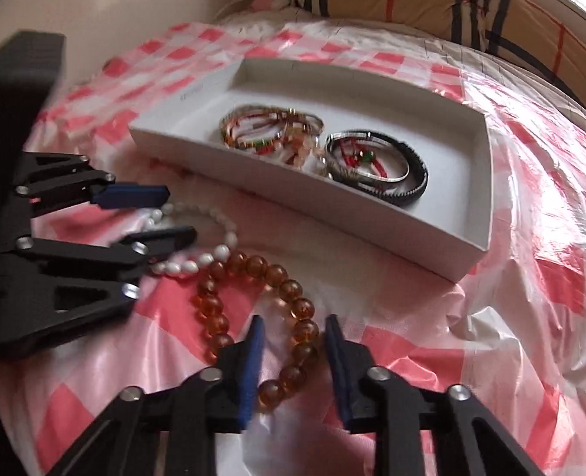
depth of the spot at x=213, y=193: 18.1 centimetres
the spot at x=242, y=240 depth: 15.3 centimetres
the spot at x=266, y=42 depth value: 45.2 centimetres
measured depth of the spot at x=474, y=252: 11.1 centimetres
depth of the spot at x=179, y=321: 11.7 centimetres
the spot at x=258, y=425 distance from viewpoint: 8.6 centimetres
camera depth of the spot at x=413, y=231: 12.6 centimetres
